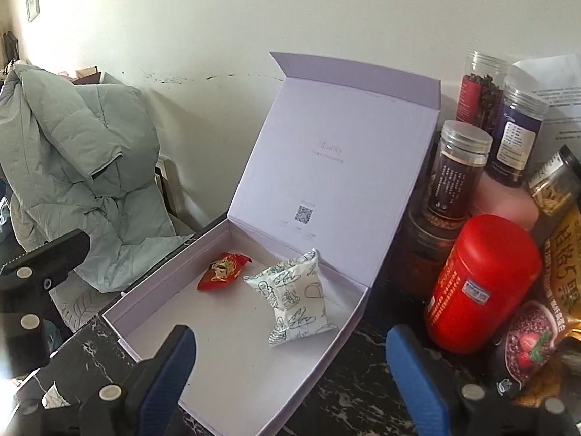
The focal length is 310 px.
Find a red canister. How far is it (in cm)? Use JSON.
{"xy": [491, 266], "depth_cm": 25.2}
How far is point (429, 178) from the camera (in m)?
0.340
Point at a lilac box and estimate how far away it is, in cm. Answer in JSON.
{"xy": [345, 136], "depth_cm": 36.4}
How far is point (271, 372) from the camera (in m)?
0.327
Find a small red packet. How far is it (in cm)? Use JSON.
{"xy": [227, 266], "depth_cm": 40.9}
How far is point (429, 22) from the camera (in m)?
0.322
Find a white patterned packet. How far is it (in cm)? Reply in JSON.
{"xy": [288, 284], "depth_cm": 34.1}
